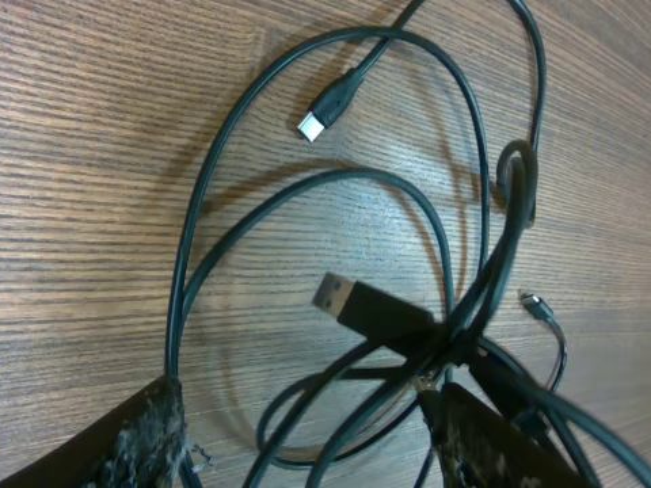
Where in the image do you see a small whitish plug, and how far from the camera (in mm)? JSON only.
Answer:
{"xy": [324, 114], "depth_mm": 147}

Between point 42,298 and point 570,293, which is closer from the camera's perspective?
point 42,298

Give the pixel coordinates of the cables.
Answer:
[448, 343]

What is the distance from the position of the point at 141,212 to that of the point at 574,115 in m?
0.224

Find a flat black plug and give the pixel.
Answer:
[354, 305]

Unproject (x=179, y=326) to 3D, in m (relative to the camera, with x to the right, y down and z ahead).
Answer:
(-0.047, 0.027, 0.142)

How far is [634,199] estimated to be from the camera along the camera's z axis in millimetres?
301

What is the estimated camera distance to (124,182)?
12.4 centimetres

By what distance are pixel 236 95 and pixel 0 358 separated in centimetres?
10.1

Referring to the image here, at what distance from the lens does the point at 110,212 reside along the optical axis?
0.407 ft

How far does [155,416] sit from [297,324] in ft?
0.315

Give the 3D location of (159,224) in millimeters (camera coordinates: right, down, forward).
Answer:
(-51, -6, 133)

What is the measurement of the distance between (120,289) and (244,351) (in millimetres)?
52

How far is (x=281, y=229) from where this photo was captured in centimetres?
15.7

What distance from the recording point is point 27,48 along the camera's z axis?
0.341 feet

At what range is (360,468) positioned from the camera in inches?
8.63

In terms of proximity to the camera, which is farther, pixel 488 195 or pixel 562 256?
pixel 562 256

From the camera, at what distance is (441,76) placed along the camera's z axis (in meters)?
0.178

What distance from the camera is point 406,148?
0.178 metres

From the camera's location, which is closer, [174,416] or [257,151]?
[174,416]
